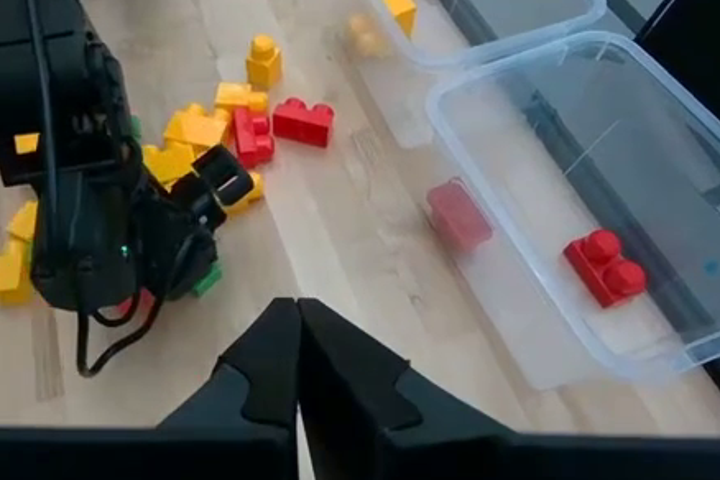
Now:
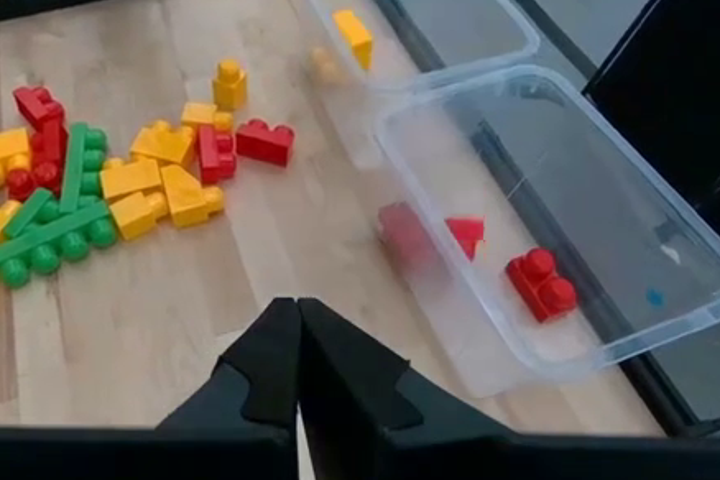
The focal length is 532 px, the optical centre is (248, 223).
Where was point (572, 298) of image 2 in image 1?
[641, 282]
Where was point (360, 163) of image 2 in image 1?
[405, 141]
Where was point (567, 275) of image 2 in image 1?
[635, 257]
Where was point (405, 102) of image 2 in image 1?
[459, 77]
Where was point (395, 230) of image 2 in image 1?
[445, 213]
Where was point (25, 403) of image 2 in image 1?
[72, 401]
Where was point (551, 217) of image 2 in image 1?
[615, 195]
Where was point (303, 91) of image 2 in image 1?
[340, 65]
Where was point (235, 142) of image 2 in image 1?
[272, 123]
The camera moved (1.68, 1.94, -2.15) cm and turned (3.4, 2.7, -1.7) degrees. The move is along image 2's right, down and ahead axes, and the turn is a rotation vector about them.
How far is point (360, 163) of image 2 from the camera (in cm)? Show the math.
In image 1: (405, 141)
Lens distortion: small
Corrected for the turn = (405, 141) rotated by (-3.4, -2.7, 1.7) degrees = (379, 178)
Shift in x = 379 - 360 = 19 px
Pixels from centre = 379 - 248 = 131 px
Depth = (focal length × move right - pixels from centre × move ahead) / shift = (532 × 1.68 - 131 × (-2.15)) / 19 = (893.76 - (-281.65)) / 19 = 1175.41 / 19 = 61.9 cm
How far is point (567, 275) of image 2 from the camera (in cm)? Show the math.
In image 1: (635, 257)
Lens distortion: small
Corrected for the turn = (635, 257) rotated by (-3.4, -2.7, 1.7) degrees = (599, 298)
Shift in x = 599 - 567 = 32 px
Pixels from centre = 599 - 248 = 351 px
Depth = (focal length × move right - pixels from centre × move ahead) / shift = (532 × 1.68 - 351 × (-2.15)) / 32 = (893.76 - (-754.65)) / 32 = 1648.41 / 32 = 51.5 cm
